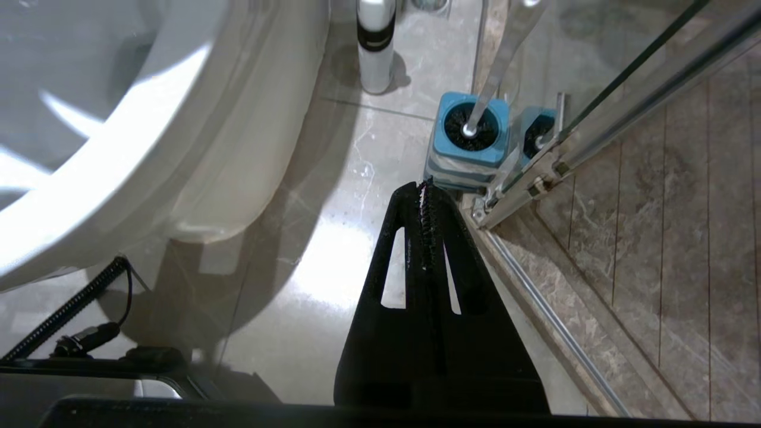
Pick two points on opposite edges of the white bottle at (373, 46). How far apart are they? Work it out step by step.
True span ≈ 5.1 cm
Endpoints: (358, 46), (392, 46)
Span in the image = 392 - 358 = 34 px
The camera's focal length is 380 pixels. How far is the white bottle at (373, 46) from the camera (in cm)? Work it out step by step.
Depth = focal length * true span / span in the image = 380 * 5.1 / 34 = 57.0 cm
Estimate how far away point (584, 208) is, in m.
0.604
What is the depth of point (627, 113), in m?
0.250
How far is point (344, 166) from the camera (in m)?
0.640
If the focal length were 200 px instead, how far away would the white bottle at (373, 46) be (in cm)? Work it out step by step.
Depth = focal length * true span / span in the image = 200 * 5.1 / 34 = 30.0 cm
